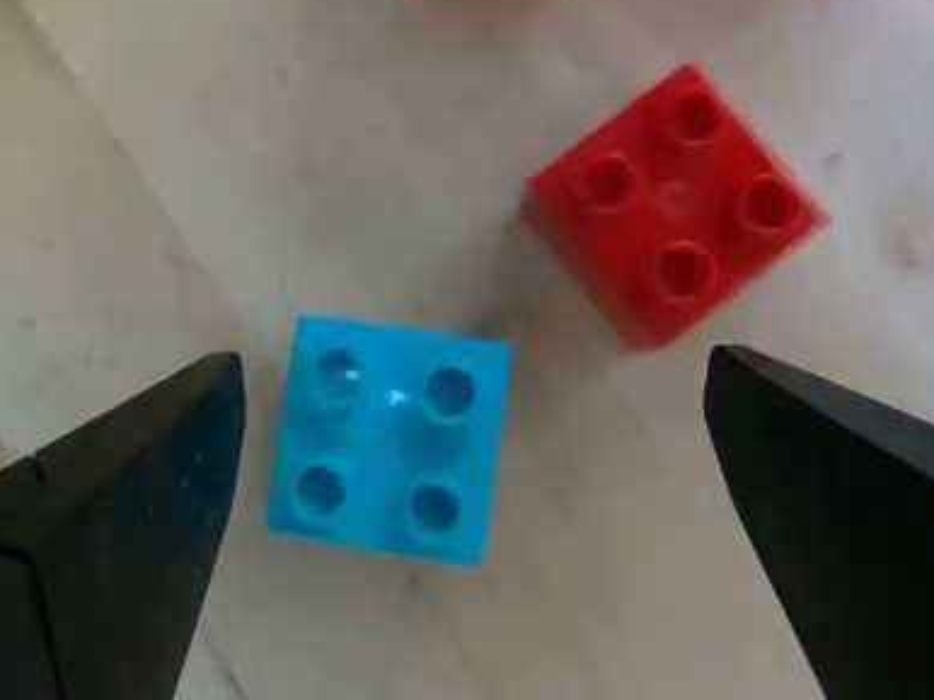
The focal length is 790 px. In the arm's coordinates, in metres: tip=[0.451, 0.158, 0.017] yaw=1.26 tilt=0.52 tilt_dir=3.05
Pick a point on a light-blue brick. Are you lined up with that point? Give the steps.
Light-blue brick: at (381, 437)
Where the gripper would land: (496, 393)
Offset right in the image ~ -0.016 m
Offset up in the image ~ -0.006 m
Image right, in the arm's axes = (cos(yaw), sin(yaw)) = (cos(1.26), sin(1.26)) = (0.306, 0.952)
Image up, in the arm's axes = (-sin(yaw), cos(yaw)) = (-0.952, 0.306)
Move = offset right * image right + offset up * image up = -0.016 * (0.306, 0.952) + (-0.006) * (-0.952, 0.306) = (0.001, -0.017) m
Goal = tip + move = (0.451, 0.158) + (0.001, -0.017) = (0.452, 0.141) m
Distance to move = sqrt(0.001**2 + (-0.017)**2) = 0.017 m
Lined up (within 0.02 m)? 0.017 < 0.02, so yes
